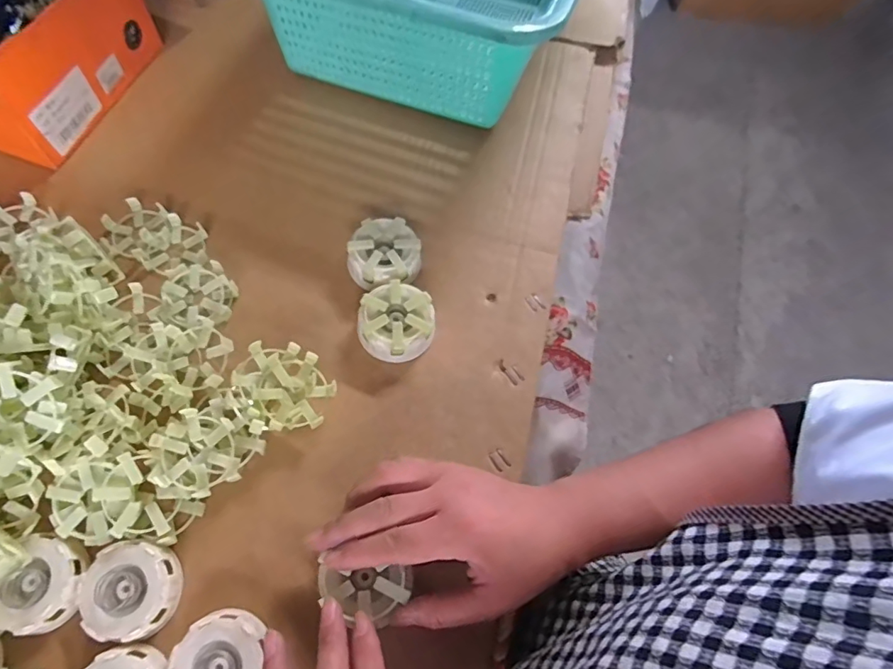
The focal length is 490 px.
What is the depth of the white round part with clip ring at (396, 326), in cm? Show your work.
Edges: (396, 279), (396, 363)
True size ≈ 6.7 cm
Size in the image = 363 - 279 = 84 px
Distance from the camera = focal length · true size / size in the image = 490 · 6.7 / 84 = 39.1 cm
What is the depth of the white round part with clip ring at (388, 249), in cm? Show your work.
Edges: (347, 252), (421, 252)
True size ≈ 6.2 cm
Size in the image = 421 - 347 = 74 px
Distance from the camera = focal length · true size / size in the image = 490 · 6.2 / 74 = 41.1 cm
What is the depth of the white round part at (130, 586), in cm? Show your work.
Edges: (77, 591), (182, 591)
True size ≈ 6.8 cm
Size in the image = 182 - 77 = 105 px
Distance from the camera = focal length · true size / size in the image = 490 · 6.8 / 105 = 31.7 cm
